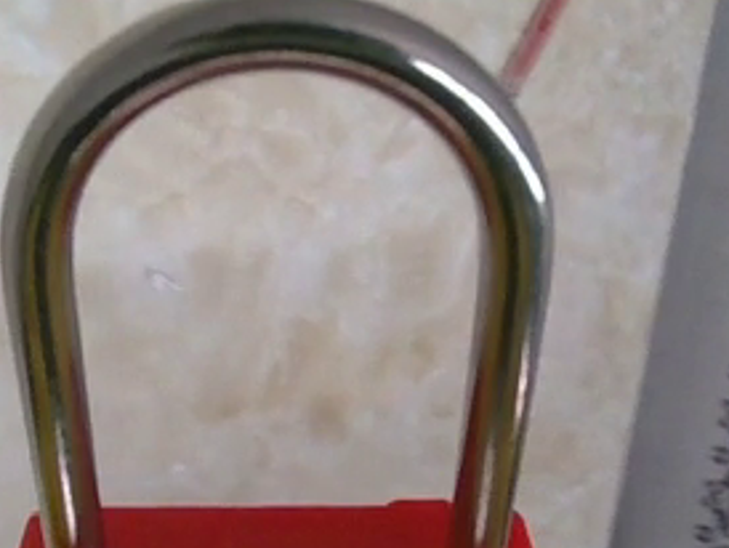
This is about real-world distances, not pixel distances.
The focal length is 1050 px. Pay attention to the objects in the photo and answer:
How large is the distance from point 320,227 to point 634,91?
0.271 metres

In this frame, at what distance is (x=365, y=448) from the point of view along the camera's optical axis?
1.536ft

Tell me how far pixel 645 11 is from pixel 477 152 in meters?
0.578

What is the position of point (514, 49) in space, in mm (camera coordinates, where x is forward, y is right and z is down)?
(499, 68, -103)

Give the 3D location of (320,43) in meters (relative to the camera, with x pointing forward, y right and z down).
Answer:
(0.053, -0.002, -0.011)

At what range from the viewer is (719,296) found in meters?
0.739

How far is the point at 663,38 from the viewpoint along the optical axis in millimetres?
626

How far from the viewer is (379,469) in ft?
1.575

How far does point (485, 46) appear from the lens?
479mm

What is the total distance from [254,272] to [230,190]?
0.034 meters

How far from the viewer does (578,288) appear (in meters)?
0.606

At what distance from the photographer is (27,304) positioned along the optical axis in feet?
0.193

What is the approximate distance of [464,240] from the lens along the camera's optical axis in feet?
1.632

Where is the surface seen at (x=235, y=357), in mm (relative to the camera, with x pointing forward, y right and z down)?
(386, -48, 31)

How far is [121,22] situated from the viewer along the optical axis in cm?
31.7

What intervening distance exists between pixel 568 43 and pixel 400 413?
0.204 meters

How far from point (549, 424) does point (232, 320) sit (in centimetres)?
28.8
